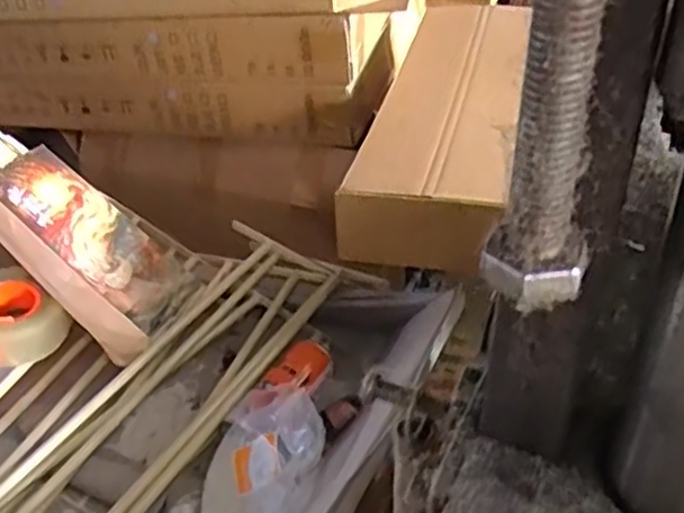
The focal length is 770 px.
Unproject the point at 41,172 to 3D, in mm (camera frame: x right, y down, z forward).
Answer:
(-398, -111, 998)

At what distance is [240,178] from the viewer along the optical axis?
4.815ft

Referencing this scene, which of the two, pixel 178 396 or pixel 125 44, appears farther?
pixel 125 44

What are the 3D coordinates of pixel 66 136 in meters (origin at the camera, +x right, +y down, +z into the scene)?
(-0.553, -0.241, 1.520)

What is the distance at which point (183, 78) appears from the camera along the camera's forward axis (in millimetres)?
1328

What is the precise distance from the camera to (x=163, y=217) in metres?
1.605

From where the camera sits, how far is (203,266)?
1211 millimetres

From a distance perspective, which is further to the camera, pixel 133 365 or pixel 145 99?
pixel 145 99

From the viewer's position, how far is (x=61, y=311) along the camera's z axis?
994 millimetres

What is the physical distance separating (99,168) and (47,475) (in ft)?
2.775

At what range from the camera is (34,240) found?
37.12 inches

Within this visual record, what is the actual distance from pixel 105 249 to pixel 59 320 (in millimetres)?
113

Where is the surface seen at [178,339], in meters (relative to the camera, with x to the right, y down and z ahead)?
(-0.226, 0.114, 1.051)

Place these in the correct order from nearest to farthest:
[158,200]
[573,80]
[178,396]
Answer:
[573,80], [178,396], [158,200]

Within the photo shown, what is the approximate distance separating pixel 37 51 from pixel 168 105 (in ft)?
0.823

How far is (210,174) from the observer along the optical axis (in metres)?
1.471

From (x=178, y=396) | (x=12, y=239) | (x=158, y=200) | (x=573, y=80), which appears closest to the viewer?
(x=573, y=80)

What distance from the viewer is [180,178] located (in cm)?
151.2

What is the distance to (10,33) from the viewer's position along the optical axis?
4.426ft

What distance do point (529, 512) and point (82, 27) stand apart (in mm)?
1332

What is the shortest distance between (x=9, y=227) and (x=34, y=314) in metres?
0.120

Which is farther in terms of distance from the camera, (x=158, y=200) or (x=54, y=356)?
(x=158, y=200)
